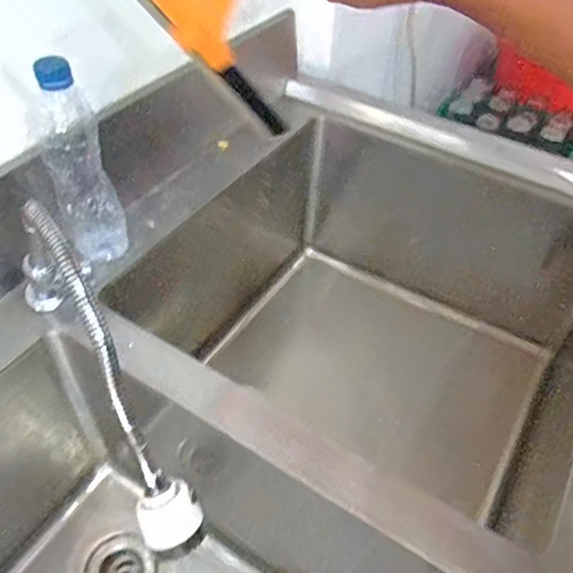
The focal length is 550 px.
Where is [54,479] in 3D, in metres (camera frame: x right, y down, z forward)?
(-0.315, 0.262, 0.743)

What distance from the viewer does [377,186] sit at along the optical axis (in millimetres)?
949

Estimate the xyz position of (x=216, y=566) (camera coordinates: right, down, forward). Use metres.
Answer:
(-0.088, 0.352, 0.687)

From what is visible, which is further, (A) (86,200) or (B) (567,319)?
(B) (567,319)

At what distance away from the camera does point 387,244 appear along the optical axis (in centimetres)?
102.0

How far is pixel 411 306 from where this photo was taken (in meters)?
1.020

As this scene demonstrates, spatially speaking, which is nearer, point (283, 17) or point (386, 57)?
point (283, 17)

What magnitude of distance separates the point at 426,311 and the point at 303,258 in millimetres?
251

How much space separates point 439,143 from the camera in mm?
847

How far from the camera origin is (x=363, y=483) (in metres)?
0.473

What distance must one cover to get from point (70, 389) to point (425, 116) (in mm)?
664

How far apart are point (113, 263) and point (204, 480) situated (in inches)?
12.11

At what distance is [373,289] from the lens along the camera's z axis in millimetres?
1051

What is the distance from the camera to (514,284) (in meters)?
0.930

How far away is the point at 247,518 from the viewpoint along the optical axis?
710 millimetres

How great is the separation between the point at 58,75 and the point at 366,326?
0.684 meters

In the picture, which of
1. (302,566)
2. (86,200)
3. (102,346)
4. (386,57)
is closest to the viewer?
(102,346)

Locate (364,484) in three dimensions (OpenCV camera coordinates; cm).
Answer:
(6.8, 17.1, 47.2)

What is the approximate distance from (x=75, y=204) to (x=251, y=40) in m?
0.502

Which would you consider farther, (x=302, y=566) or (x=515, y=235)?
(x=515, y=235)

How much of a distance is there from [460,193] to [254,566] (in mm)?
625

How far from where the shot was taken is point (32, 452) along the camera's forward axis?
0.731m

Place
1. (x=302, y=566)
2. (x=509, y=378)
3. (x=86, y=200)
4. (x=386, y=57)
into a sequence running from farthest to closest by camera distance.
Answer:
(x=386, y=57) → (x=509, y=378) → (x=302, y=566) → (x=86, y=200)
